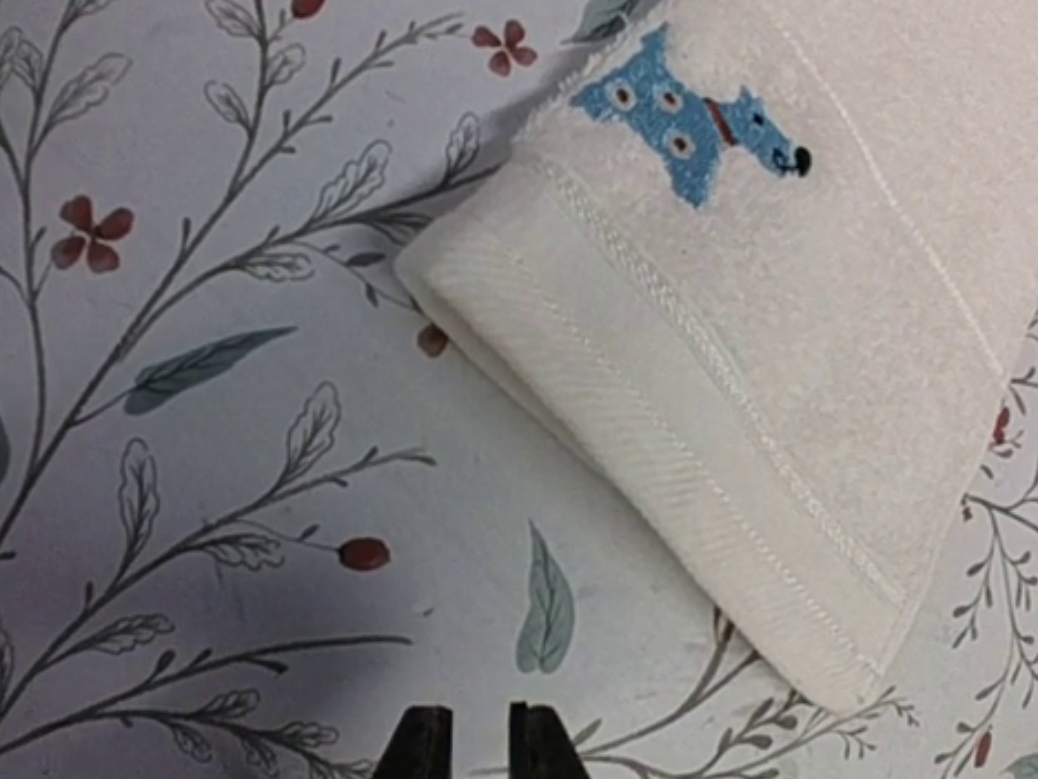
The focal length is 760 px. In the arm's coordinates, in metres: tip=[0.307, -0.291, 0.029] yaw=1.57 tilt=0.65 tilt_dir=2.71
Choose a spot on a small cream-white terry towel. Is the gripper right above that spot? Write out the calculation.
Small cream-white terry towel: pixel (748, 265)
Where the gripper would land: (434, 683)
Offset right in the image: about 0.057 m
Offset up in the image: about 0.073 m
Image right, in the arm's axes = (cos(yaw), sin(yaw)) = (cos(1.57), sin(1.57)) = (0.001, 1.000)
Image up, in the arm's axes = (-sin(yaw), cos(yaw)) = (-1.000, 0.001)
Move = offset right * image right + offset up * image up = 0.057 * (0.001, 1.000) + 0.073 * (-1.000, 0.001) = (-0.073, 0.057) m
New position = tip + move = (0.307, -0.291) + (-0.073, 0.057) = (0.234, -0.234) m
Distance to move = sqrt((-0.073)^2 + 0.057^2) = 0.093 m
Lined up (within 0.02 m)? 0.093 >= 0.02, so no
